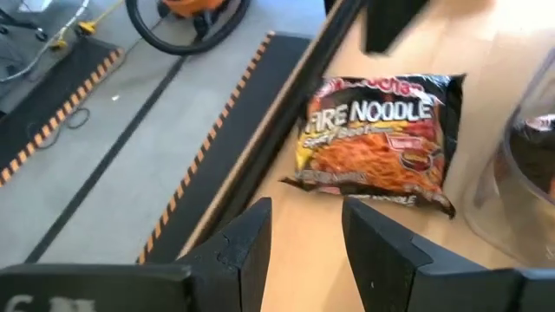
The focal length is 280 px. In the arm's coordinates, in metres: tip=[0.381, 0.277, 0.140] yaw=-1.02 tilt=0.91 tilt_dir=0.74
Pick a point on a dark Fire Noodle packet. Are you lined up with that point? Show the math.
Dark Fire Noodle packet: at (381, 138)
Spot straight below the gripper: (333, 268)
Gap right in the image ≈ 0.049 m
Gap up in the image ≈ 0.087 m
Image right, in the arm's axes = (cos(yaw), sin(yaw)) = (cos(-1.02), sin(-1.02)) = (0.523, -0.852)
Image up, in the arm's axes = (-sin(yaw), cos(yaw)) = (0.852, 0.523)
Move = gap right * image right + gap up * image up = 0.049 * (0.523, -0.852) + 0.087 * (0.852, 0.523) = (0.100, 0.004) m
Goal = tip + move = (0.381, 0.277) + (0.100, 0.004) = (0.481, 0.281) m
Distance to move = sqrt(0.100^2 + 0.004^2) = 0.100 m
Lined up (within 0.02 m)? 0.100 >= 0.02, so no
